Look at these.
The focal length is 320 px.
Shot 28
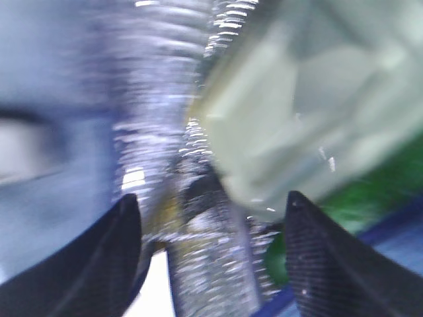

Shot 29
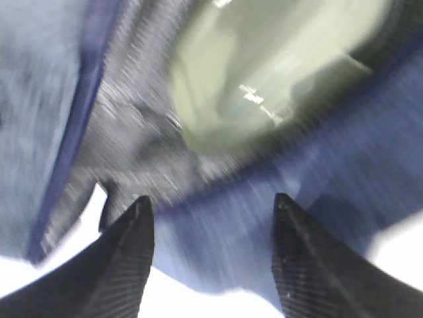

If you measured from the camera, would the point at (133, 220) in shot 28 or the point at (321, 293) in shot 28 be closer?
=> point at (321, 293) in shot 28
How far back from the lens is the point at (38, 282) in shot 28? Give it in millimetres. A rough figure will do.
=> 66
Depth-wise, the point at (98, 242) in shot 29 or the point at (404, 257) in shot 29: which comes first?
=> point at (98, 242) in shot 29
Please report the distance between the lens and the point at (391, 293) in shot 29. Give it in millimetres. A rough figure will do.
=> 63
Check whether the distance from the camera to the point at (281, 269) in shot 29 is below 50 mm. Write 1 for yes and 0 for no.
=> 0
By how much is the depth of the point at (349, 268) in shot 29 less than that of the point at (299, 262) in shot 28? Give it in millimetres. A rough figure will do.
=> 29
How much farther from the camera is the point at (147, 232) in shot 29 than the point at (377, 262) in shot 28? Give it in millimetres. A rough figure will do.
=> 33
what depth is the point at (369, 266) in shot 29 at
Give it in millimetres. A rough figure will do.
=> 75
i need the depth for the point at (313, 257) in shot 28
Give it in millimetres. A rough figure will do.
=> 90
